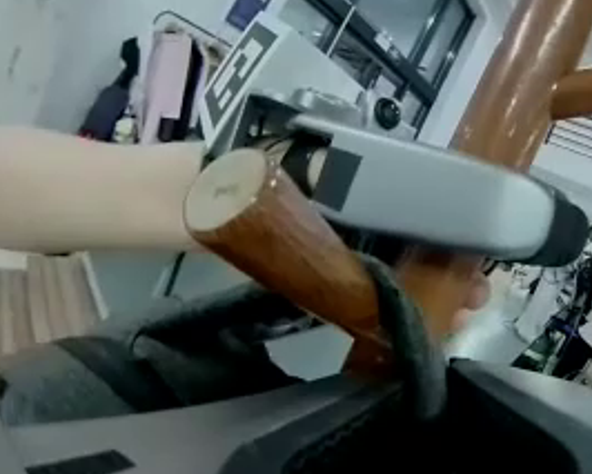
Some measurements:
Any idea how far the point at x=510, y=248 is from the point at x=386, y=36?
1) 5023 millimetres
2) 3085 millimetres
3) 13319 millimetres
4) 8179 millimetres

1

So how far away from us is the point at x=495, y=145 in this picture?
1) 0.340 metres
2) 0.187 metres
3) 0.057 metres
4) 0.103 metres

4

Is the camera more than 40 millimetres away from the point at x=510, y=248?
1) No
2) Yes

2

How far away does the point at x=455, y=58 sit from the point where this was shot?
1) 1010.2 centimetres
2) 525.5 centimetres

2

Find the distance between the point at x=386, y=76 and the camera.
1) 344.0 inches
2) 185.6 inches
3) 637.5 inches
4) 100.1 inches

2

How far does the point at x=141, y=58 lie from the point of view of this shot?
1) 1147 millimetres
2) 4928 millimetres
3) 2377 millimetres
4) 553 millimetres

3

